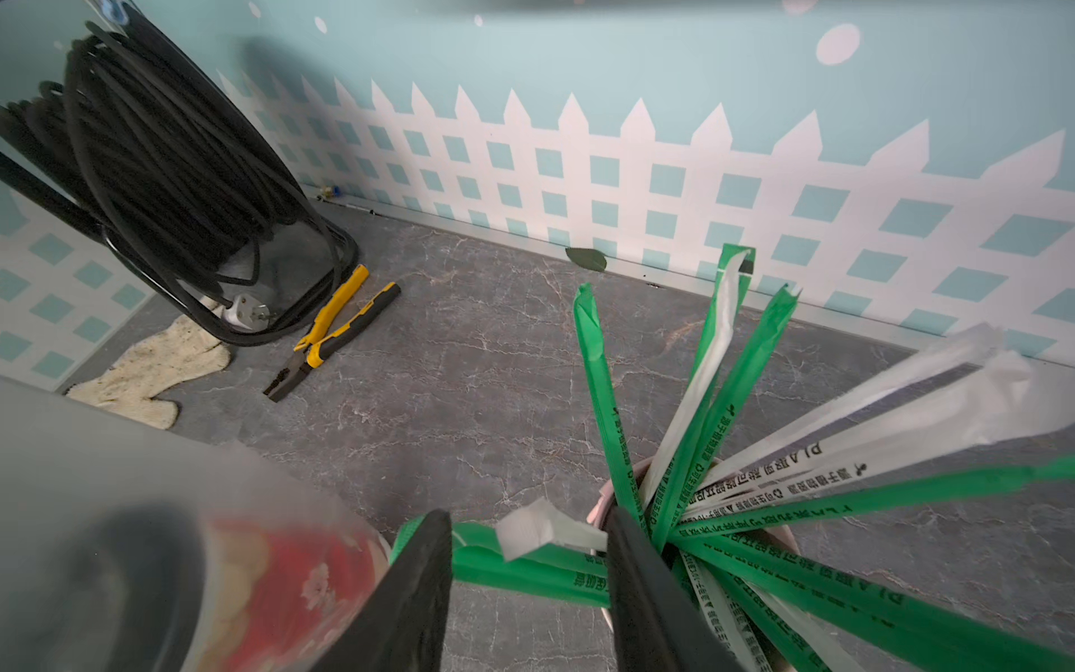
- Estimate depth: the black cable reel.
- 33.0 centimetres
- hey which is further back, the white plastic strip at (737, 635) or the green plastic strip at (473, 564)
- The white plastic strip
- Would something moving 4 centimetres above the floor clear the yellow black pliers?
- Yes
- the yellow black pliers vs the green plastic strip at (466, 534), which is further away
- The yellow black pliers
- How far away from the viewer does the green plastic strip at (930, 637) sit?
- 11.7 centimetres
